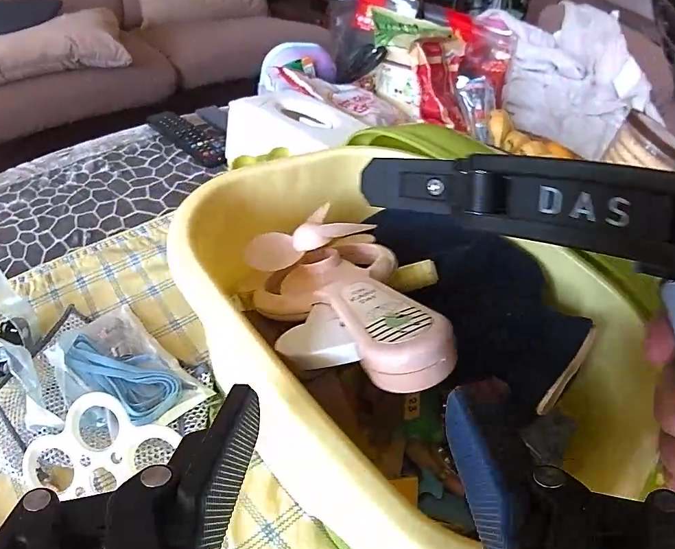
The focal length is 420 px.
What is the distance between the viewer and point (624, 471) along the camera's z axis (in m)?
0.144

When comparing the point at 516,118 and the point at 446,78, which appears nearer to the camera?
the point at 446,78

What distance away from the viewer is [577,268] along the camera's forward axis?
0.229 metres

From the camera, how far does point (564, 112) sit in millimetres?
1090

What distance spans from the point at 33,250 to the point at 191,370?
249 mm

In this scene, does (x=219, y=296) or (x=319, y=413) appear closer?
(x=319, y=413)

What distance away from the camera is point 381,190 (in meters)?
0.155

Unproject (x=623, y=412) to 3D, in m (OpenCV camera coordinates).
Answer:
(0.153, 0.073, 0.180)

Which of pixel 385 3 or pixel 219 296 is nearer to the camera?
pixel 219 296

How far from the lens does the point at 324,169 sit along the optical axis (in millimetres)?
281

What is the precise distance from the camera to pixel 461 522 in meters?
0.185

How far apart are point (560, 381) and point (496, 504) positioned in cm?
14.0

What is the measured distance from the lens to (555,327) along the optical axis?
0.198 m

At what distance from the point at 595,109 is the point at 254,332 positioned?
1388 mm

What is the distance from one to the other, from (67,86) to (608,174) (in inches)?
42.69

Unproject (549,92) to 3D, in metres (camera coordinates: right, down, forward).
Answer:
(0.649, -0.570, 1.109)

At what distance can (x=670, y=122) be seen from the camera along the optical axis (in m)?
1.102

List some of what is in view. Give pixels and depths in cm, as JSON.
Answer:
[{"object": "pink hand fan", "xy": [374, 324], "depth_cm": 16.2}, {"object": "yellow bin", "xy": [204, 270], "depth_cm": 17.7}]
